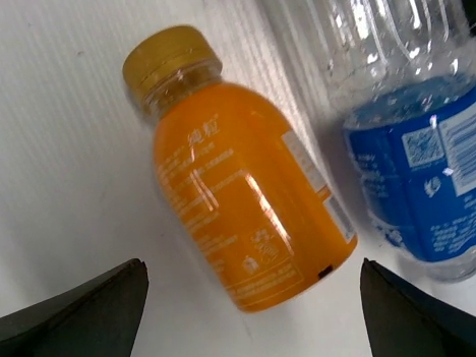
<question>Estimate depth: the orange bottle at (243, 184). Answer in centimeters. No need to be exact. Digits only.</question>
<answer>15</answer>
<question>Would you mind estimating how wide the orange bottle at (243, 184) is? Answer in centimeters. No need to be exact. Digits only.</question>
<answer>6</answer>
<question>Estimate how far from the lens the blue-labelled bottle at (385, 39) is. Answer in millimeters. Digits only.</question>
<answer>163</answer>
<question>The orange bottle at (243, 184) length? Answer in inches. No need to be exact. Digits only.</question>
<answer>5</answer>
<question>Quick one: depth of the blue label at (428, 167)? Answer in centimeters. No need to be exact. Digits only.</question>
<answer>16</answer>
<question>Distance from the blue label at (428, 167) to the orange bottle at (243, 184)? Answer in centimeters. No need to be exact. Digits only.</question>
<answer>8</answer>
